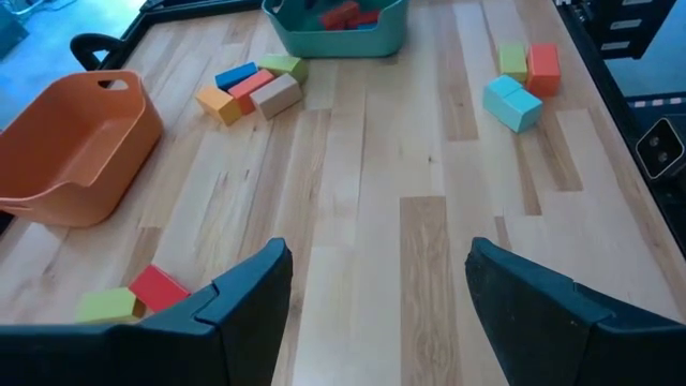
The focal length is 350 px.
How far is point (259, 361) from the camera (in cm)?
7.7
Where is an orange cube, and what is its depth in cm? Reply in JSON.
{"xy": [541, 84], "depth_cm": 40.4}
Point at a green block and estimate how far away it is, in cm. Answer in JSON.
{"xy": [282, 64], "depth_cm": 49.1}
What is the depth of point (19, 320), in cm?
35.7
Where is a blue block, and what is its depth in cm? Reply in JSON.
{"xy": [229, 78], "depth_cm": 48.9}
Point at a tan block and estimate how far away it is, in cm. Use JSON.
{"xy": [280, 94], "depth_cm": 46.0}
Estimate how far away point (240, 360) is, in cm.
6.7
